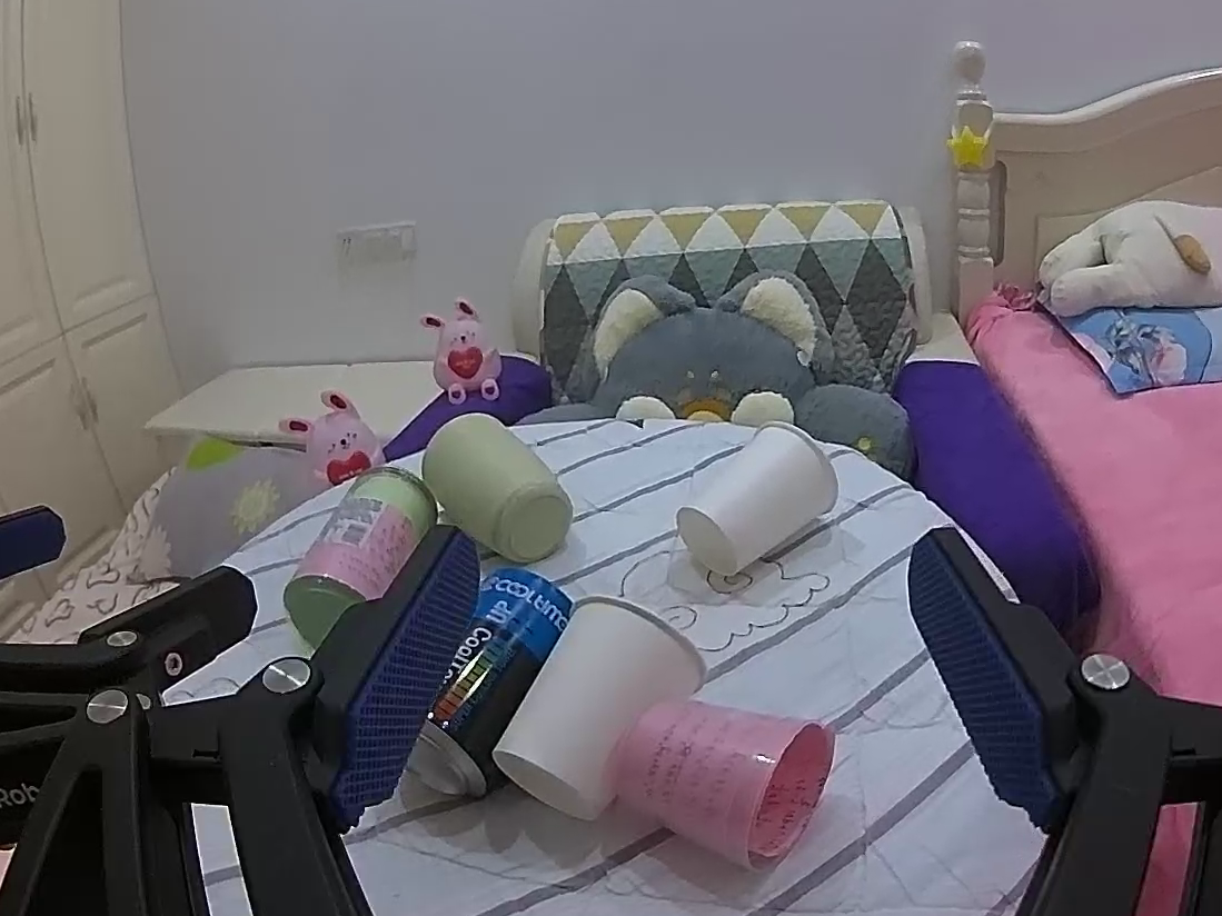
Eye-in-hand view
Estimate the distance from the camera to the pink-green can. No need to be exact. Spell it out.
forty centimetres

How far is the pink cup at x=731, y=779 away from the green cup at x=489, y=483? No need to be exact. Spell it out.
twenty-seven centimetres

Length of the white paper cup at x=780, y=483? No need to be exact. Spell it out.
ten centimetres

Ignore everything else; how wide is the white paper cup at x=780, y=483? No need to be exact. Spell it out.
six centimetres

